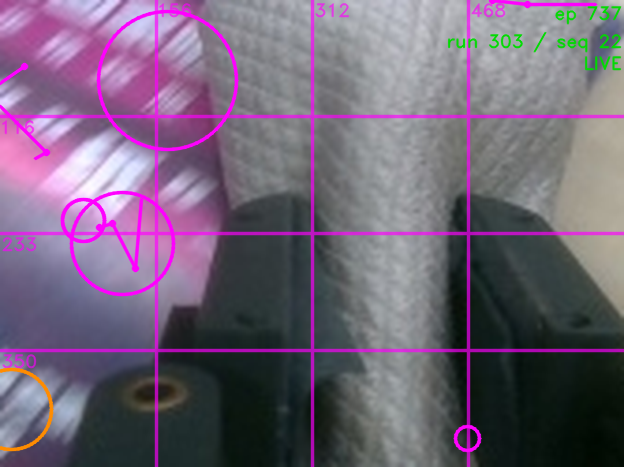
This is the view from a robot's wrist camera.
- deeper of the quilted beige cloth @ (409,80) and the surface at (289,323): quilted beige cloth @ (409,80)
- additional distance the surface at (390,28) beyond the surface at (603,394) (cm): 2.4
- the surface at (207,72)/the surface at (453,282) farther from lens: surface at (207,72)
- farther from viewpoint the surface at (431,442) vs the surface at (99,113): surface at (99,113)
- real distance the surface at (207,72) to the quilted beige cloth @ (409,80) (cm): 3.4
